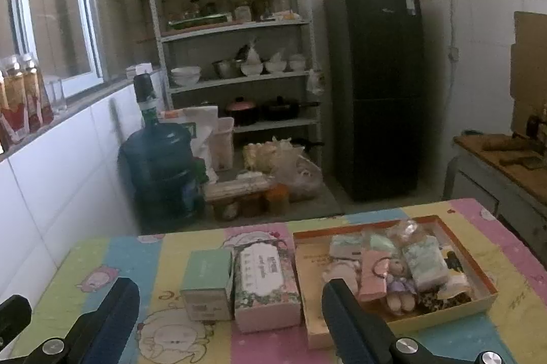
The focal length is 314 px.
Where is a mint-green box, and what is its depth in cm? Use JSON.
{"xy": [209, 284], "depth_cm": 40.7}
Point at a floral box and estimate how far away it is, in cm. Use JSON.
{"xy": [266, 287], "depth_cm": 40.1}
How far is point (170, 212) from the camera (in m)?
1.19
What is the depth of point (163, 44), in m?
1.84
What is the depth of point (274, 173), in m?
1.26
